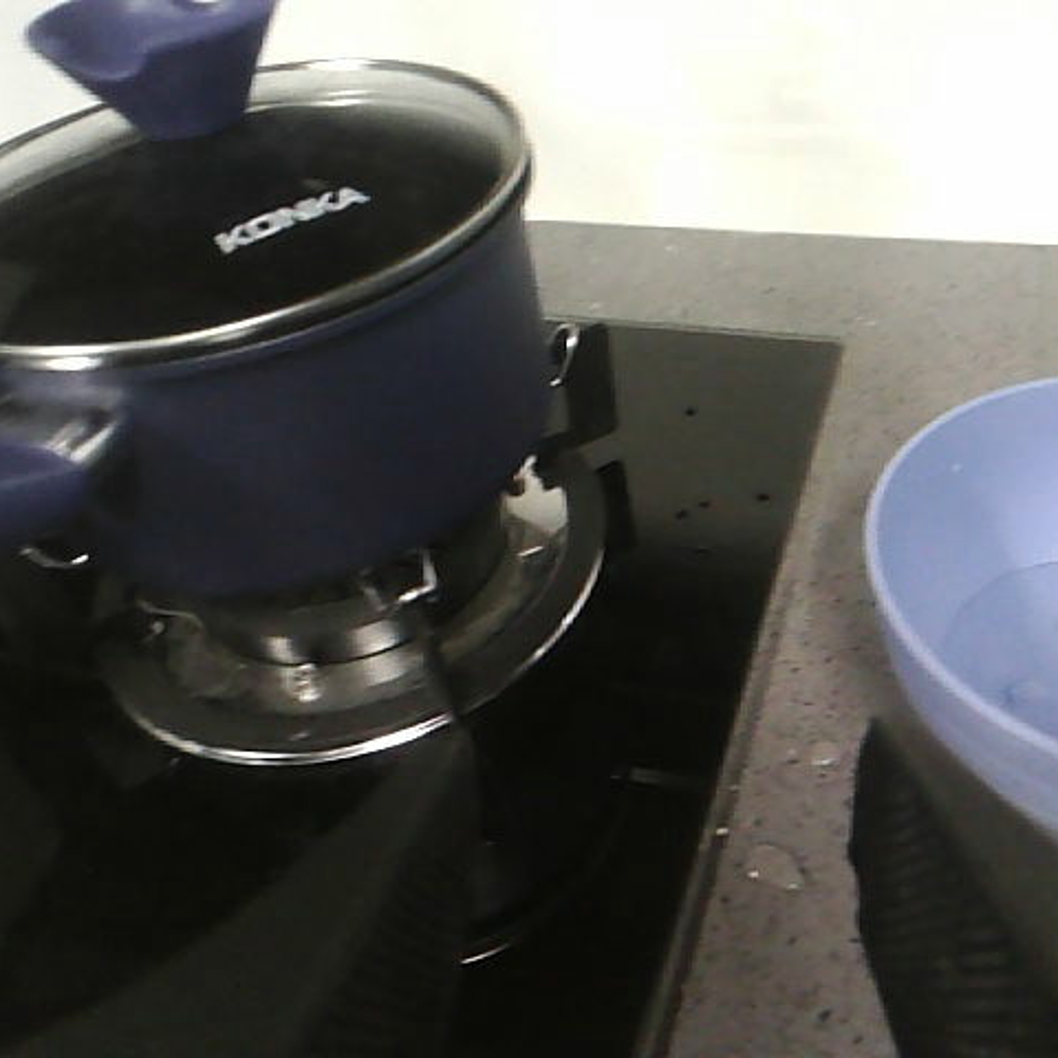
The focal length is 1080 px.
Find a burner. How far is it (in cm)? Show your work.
Position in the image: (347, 671)
Opposite edges: (124, 707), (600, 561)
Size in pixels = sqrt((600 - 124)^2 + (707 - 561)^2) = 498 px
Real size: about 15.9 cm
Depth = focal length * real size / size in pixels = 1080 * 15.9 / 498 = 34.5 cm
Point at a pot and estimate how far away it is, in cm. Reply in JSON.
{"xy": [254, 336], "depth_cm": 24.4}
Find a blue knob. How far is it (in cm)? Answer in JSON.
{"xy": [170, 65], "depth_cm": 26.0}
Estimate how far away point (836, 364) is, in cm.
46.6
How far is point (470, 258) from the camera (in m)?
0.273
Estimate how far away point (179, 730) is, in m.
0.338
